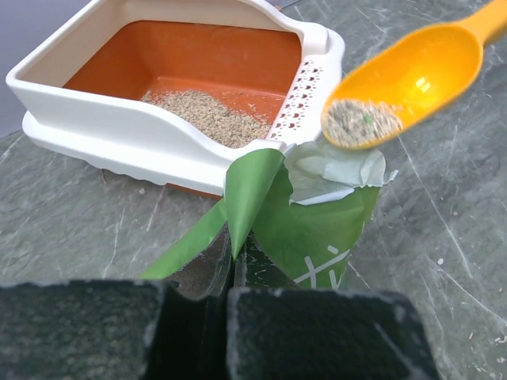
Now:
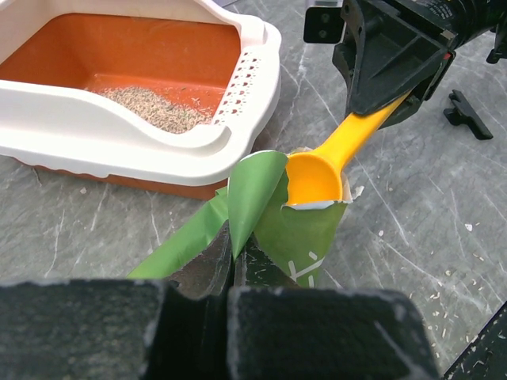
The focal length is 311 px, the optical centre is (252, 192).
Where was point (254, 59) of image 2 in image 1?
[315, 70]
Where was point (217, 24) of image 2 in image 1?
[278, 31]
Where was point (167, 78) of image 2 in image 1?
[225, 83]
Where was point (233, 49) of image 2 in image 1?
[293, 56]
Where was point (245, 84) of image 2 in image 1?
[304, 96]
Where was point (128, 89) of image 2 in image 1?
[188, 93]
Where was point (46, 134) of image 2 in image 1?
[113, 141]
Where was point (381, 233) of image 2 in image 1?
[441, 261]
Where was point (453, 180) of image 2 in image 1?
out of view
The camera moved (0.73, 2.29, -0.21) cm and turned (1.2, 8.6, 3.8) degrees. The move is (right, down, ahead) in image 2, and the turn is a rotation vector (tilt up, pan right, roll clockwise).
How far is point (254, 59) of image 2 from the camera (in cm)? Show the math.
Same point in image 1: (315, 70)
Lens distortion: small
With the camera's turn undone = (315, 70) rotated by (-1.2, -8.6, -3.8) degrees = (259, 77)
Parallax in y = 77 - 59 = 18 px
Pixels from centre = 77 - 192 = -115 px
Depth = (focal length * move down - pixels from centre * move ahead) / parallax = (311 * 2.29 - (-115) * (-0.21)) / 18 = (712.19 - 24.15) / 18 = 688.04 / 18 = 38.2 cm
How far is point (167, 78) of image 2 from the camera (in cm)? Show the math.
Same point in image 1: (225, 83)
Lens distortion: small
With the camera's turn undone = (225, 83) rotated by (-1.2, -8.6, -3.8) degrees = (170, 91)
Parallax in y = 91 - 78 = 13 px
Pixels from centre = 91 - 192 = -101 px
Depth = (focal length * move down - pixels from centre * move ahead) / parallax = (311 * 2.29 - (-101) * (-0.21)) / 13 = (712.19 - 21.21) / 13 = 690.98 / 13 = 53.2 cm
